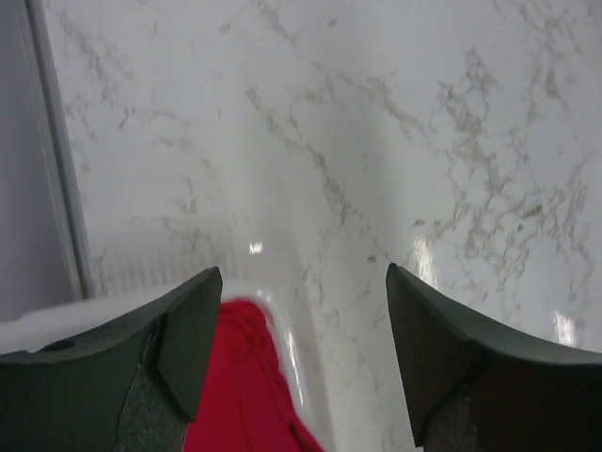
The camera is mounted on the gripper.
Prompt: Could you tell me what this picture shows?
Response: Two dark gripper fingers are above a marble-patterned surface, next to a white-rimmed container with red fabric in it.

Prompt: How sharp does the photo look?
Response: Somewhat soft and blurry

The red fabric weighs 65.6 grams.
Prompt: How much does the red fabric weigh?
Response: 65.6 grams

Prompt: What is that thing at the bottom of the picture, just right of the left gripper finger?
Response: It is a piece of crumpled red fabric inside a white-rimmed container.

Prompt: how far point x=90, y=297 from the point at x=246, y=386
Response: 19.0 cm.

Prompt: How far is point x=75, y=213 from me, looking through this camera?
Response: 38.0 cm.

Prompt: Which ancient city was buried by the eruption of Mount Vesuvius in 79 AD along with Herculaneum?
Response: Pompeii was buried by that eruption.

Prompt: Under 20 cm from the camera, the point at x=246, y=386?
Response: No.

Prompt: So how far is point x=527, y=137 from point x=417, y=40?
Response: 15.8 cm.

